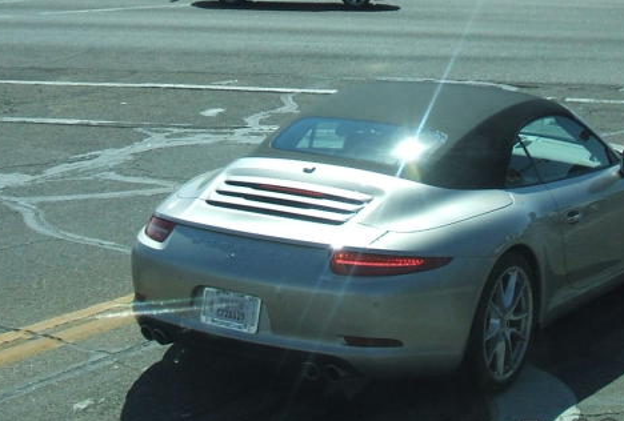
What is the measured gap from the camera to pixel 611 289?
7.11m

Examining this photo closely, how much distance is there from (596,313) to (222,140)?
20.2 ft

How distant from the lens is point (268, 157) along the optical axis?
6.35 m

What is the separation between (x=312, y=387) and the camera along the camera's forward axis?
5.96 metres

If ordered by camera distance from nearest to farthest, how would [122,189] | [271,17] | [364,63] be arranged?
[122,189] < [364,63] < [271,17]

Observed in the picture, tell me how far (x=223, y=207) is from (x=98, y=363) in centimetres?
108

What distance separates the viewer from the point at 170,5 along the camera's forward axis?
2741 centimetres

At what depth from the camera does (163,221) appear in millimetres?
5995

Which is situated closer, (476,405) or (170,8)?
(476,405)

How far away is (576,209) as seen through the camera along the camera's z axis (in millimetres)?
6500

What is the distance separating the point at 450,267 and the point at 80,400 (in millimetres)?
1803

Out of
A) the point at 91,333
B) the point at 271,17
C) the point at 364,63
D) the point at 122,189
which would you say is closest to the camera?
the point at 91,333

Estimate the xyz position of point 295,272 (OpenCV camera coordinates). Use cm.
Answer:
(-7, 27, 544)

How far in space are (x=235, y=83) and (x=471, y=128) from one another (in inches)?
410

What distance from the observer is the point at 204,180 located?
20.8 feet

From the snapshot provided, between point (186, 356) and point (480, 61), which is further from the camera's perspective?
point (480, 61)

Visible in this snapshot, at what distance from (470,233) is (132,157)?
654cm

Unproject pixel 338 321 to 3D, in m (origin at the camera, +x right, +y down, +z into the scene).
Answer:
(0.11, 0.47, 5.38)

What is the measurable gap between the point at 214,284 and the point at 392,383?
105cm

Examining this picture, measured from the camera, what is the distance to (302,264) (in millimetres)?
5444

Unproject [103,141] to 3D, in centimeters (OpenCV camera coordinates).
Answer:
(-207, -68, 1254)

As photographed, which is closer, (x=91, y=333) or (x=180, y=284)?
(x=180, y=284)

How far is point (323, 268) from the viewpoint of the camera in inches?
213
